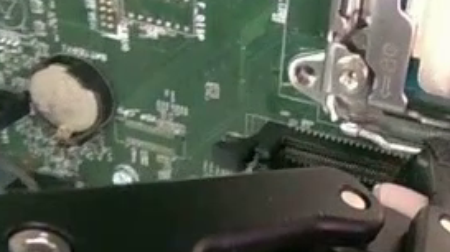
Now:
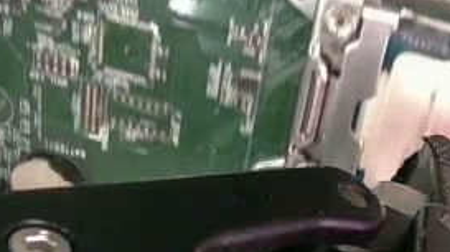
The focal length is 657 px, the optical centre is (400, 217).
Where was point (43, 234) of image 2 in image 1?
on the gripper
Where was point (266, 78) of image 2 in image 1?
out of view
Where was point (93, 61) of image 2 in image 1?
out of view
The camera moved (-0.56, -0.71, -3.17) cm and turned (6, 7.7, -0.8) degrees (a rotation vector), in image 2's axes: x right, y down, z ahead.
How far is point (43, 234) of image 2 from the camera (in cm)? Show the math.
Same point in image 1: it moves with the camera, so can't triangulate
Depth ~ 7.1 cm
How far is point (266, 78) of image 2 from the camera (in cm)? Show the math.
Same point in image 1: out of view, so can't triangulate
Depth ~ 18.2 cm
